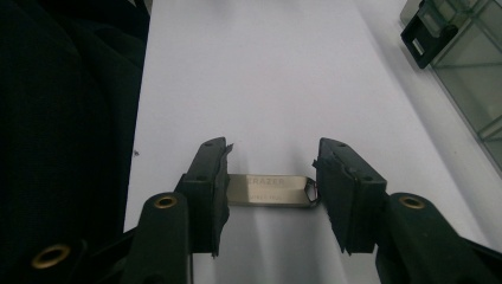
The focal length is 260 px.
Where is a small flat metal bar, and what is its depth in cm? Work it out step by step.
Location: (269, 191)
Edges: (272, 176), (272, 205)
Size in pixels = 205 - 176 = 29 px
True size: about 1.1 cm
Distance = focal length * true size / size in pixels = 260 * 1.1 / 29 = 9.9 cm
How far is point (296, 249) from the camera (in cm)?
9.7
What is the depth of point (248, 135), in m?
0.123
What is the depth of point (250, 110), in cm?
13.1
